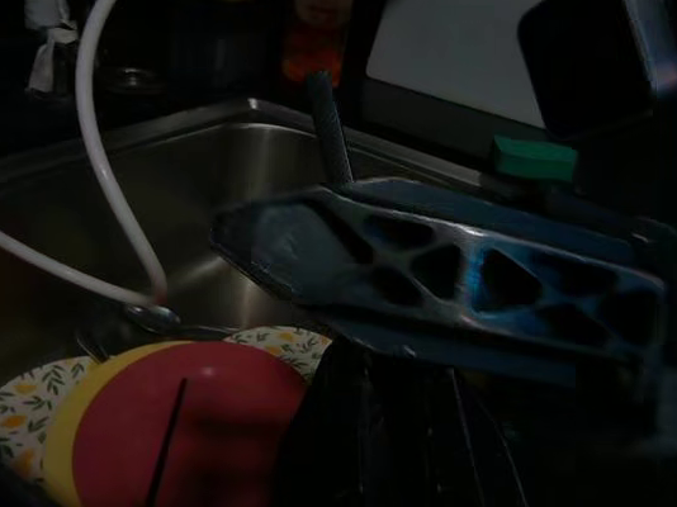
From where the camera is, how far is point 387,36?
0.823 meters

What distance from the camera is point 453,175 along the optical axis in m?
0.630

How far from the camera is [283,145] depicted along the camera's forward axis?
0.676 metres

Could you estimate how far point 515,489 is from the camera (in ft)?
0.231

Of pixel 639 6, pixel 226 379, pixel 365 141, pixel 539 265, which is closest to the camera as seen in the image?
pixel 539 265

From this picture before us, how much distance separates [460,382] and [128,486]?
41.3 cm

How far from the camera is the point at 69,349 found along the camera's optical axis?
52.2cm

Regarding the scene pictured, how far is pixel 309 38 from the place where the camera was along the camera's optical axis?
0.710 m

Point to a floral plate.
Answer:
(12, 403)

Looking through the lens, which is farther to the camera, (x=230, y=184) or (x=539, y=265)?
(x=230, y=184)

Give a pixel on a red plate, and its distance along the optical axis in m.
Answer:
(222, 444), 0.461 m

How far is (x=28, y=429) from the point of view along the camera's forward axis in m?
0.442

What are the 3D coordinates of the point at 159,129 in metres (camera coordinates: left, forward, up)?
(0.198, 0.560, 0.137)

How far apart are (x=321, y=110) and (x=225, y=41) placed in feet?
2.086

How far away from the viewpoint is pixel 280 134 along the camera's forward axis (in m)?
0.676

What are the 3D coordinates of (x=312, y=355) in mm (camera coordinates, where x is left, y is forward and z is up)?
(30, 598, -118)

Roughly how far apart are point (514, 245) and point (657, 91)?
0.285ft

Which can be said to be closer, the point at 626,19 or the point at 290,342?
the point at 626,19

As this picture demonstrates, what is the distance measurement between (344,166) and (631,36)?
0.098 m
